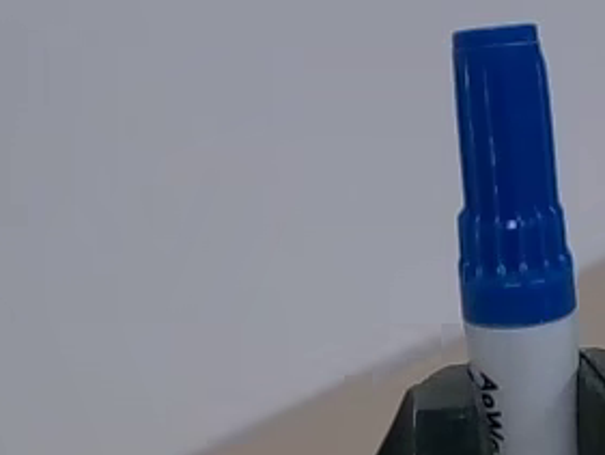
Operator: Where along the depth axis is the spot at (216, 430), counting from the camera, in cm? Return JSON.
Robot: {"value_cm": 59.1}
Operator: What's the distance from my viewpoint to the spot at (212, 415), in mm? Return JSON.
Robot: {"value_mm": 589}
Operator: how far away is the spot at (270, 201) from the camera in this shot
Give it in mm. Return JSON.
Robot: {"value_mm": 575}
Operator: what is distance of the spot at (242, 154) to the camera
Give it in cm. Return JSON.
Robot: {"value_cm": 56.5}
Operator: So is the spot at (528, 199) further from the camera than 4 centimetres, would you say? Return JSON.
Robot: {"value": true}
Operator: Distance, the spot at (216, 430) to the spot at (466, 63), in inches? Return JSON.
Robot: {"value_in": 20.8}
